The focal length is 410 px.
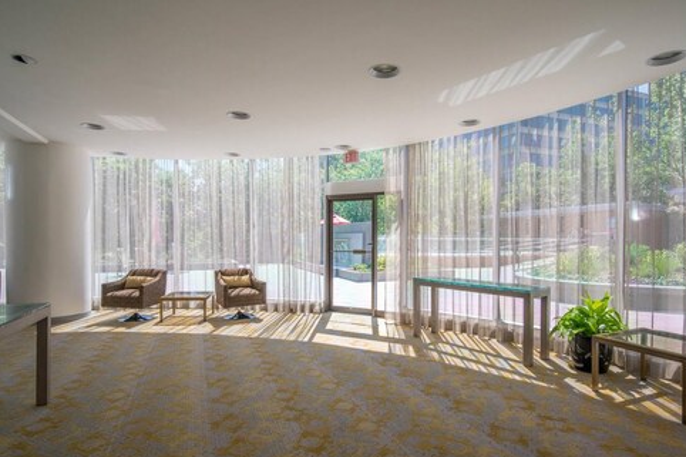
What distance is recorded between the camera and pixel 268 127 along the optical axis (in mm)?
5135

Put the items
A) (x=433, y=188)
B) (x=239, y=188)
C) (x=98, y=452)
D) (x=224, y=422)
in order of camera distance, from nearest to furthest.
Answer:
(x=98, y=452) < (x=224, y=422) < (x=433, y=188) < (x=239, y=188)

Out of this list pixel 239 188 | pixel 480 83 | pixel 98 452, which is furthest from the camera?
pixel 239 188

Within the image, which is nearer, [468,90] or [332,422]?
[332,422]

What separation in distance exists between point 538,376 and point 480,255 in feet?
6.29

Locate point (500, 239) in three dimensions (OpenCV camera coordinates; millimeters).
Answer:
(1983, 153, 5230)

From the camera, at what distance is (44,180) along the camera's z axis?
19.8 feet

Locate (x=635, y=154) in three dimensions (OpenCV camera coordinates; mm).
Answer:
(2808, -702, 4032)

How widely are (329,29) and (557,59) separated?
178cm

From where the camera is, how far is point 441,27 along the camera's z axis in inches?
110

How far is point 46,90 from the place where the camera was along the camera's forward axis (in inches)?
155

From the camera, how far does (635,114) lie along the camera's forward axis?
4.05 metres

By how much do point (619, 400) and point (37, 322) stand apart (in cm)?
446

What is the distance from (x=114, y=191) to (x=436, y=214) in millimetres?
5438

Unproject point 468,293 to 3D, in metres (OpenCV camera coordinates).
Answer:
(1.69, 0.88, 5.52)

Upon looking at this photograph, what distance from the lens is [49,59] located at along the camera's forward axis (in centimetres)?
324

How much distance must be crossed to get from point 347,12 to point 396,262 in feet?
14.4

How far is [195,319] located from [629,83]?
20.3 ft

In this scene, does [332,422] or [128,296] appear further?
[128,296]

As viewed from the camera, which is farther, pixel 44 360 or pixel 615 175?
pixel 615 175

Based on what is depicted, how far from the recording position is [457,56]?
322 cm

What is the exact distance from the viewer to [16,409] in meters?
3.01

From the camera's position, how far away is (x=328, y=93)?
4.01m
